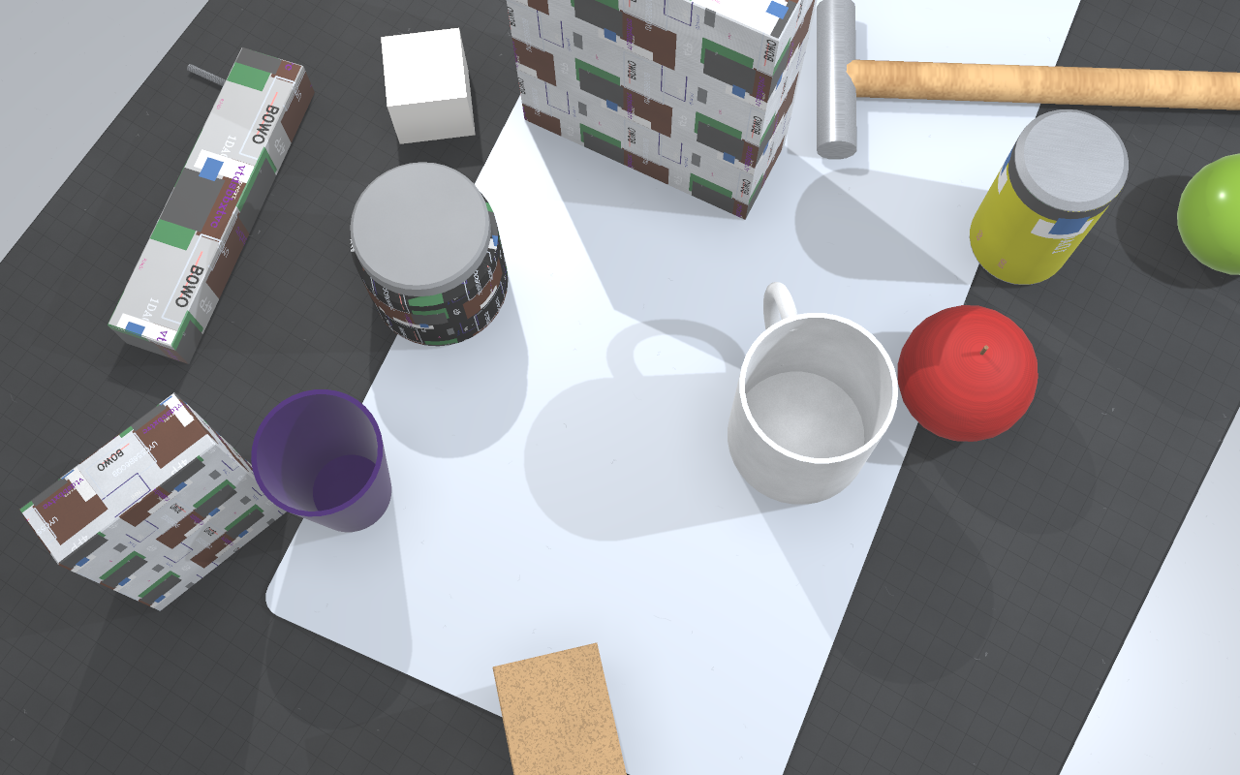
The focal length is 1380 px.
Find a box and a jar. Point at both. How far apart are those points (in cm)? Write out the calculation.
Box: pixel (213, 206), depth: about 89.2 cm
Jar: pixel (429, 253), depth: about 81.2 cm
Difference in the image plane: about 15.6 cm
Depth difference = 89.2 - 81.2 = 8.0 cm
Straight-line distance = sqrt(difference in the image plane^2 + depth difference^2) = sqrt(15.6^2 + 8.0^2) = 17.5 cm
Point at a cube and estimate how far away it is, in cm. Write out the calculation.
Position in the image: (427, 85)
Edges: (421, 32), (433, 140)
Apparent span = sqrt((433 - 421)^2 + (140 - 32)^2) = 109 px
Actual span: about 7.1 cm
Depth = focal length * actual span / apparent span = 1380 * 7.1 / 109 = 89.9 cm
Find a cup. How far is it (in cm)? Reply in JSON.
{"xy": [324, 460], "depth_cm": 86.5}
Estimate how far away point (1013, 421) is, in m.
0.831
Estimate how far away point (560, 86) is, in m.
0.876
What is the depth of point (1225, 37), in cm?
96.6
